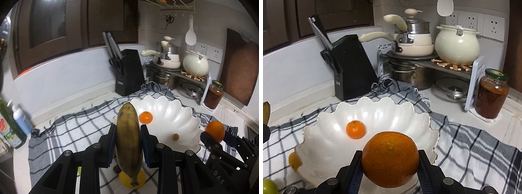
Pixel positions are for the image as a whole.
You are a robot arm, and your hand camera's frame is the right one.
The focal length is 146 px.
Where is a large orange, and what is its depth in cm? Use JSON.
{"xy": [390, 160], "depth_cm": 9.3}
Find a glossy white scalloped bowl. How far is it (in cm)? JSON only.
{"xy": [331, 140], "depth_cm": 33.3}
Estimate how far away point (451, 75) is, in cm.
55.7
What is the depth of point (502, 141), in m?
0.311
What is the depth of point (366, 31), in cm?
55.4
